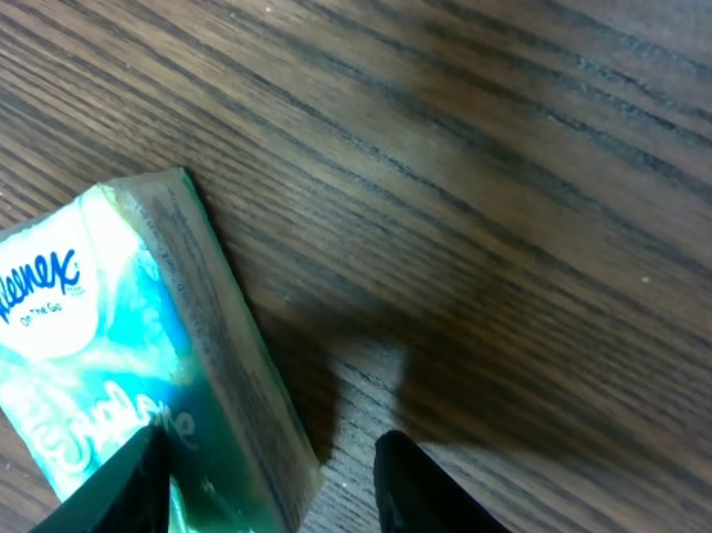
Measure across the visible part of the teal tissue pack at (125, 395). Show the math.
Actual size ~ 5.5 cm
Opposite edges: (24, 442), (258, 336)
Size in pixels = sqrt((258 - 24)**2 + (442 - 336)**2) = 257 px
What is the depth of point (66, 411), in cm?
9.8
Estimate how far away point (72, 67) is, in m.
0.101
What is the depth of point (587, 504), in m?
0.092
